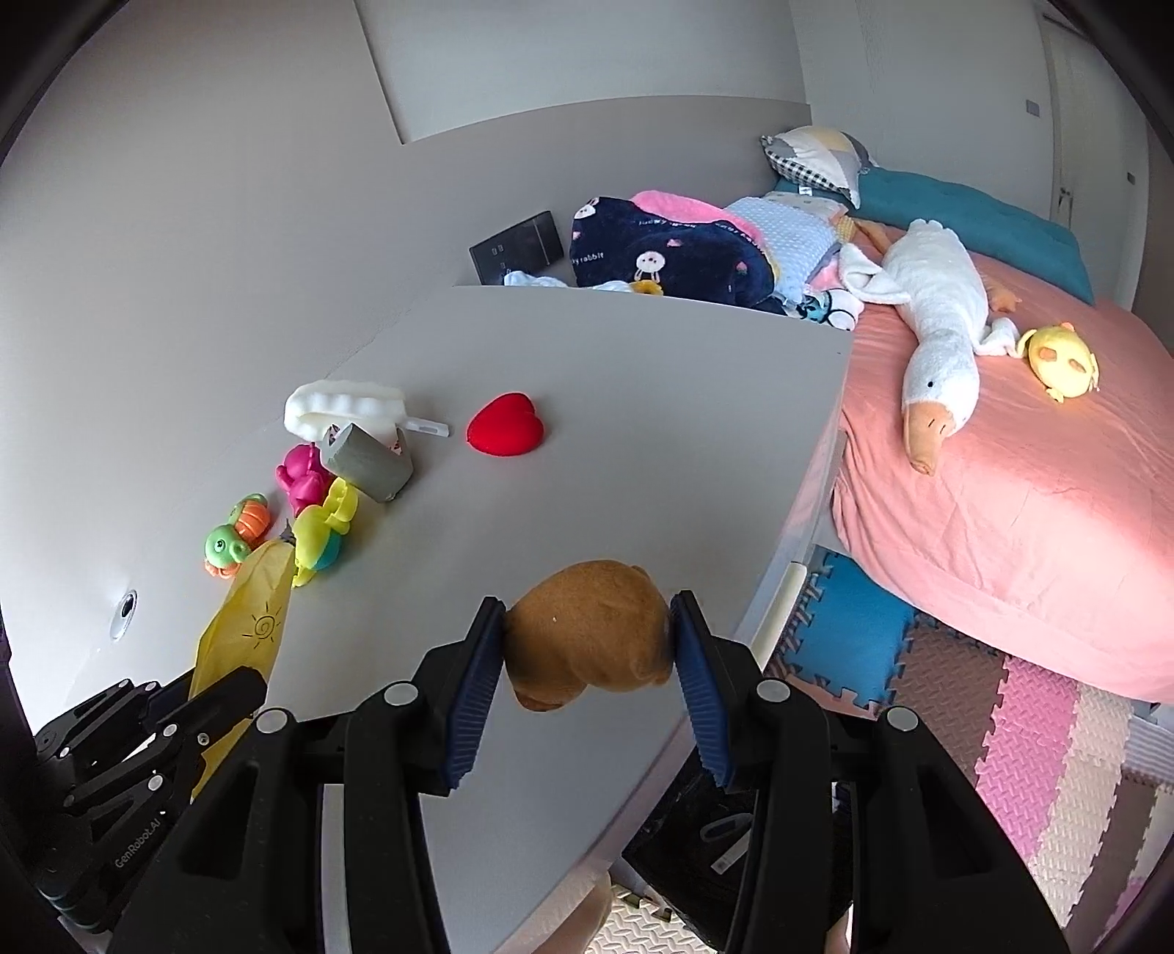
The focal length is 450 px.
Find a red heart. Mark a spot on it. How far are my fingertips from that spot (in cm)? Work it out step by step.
Where the fingertips would meet: pixel (592, 620), depth ≈ 12.9 cm
Red heart: pixel (507, 428), depth ≈ 26.6 cm
Ahead = object depth - fingertip depth = 26.6 - 12.9 = 13.7 cm
Right of the fingertips ≈ -5.0 cm
Down from the fingertips ≈ -7.6 cm
Distance = √(ahead² + right² + down²) = √(13.7² + (-5.0)² + (-7.6)²) = 16.4 cm
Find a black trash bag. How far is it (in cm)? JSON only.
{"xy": [679, 849], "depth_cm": 59.6}
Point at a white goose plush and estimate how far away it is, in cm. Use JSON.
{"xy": [927, 263], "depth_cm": 65.9}
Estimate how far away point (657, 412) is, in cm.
27.6
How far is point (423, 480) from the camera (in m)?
0.28
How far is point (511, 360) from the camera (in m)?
0.36
